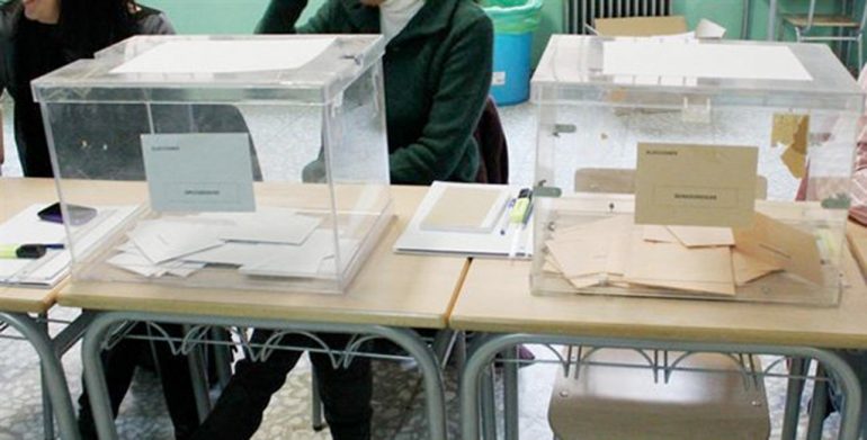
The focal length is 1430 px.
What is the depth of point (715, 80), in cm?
228.0
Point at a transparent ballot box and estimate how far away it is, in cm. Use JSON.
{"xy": [222, 160], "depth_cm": 234.7}
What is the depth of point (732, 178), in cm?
225.1
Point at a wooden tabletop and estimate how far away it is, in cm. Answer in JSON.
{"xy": [359, 305], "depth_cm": 232.4}
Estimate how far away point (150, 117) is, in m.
2.573
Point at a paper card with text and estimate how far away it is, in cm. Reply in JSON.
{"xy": [695, 185], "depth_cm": 225.9}
